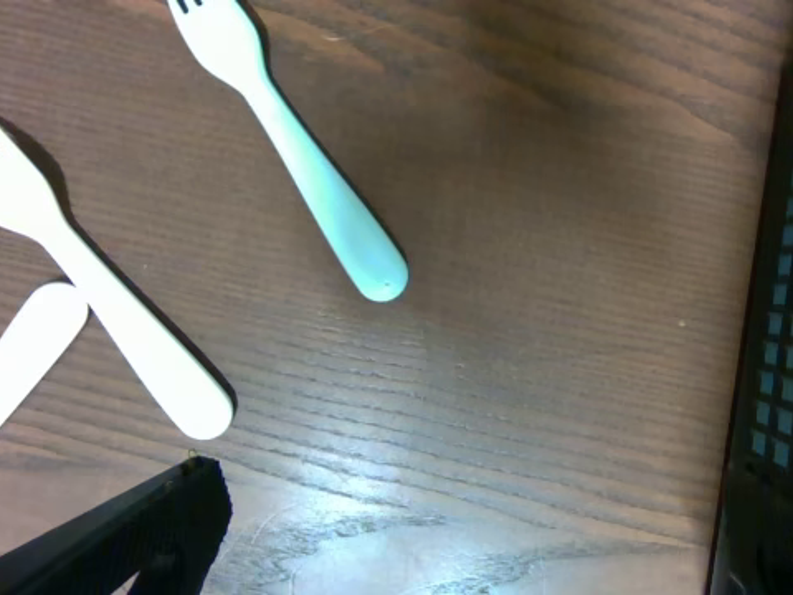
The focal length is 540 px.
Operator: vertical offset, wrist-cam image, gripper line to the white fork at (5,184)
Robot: 0.021 meters up
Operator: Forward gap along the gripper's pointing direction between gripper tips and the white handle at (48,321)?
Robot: About 0.115 meters
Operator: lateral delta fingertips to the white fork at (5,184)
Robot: 0.180 meters left
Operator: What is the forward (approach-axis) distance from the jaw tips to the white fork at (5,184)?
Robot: About 0.133 meters
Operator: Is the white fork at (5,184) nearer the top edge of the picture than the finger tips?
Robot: Yes
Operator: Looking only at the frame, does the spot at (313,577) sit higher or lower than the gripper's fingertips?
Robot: Lower
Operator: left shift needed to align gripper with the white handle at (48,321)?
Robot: Yes
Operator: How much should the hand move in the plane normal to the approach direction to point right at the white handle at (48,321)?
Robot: 0.168 meters left, 0.029 meters down
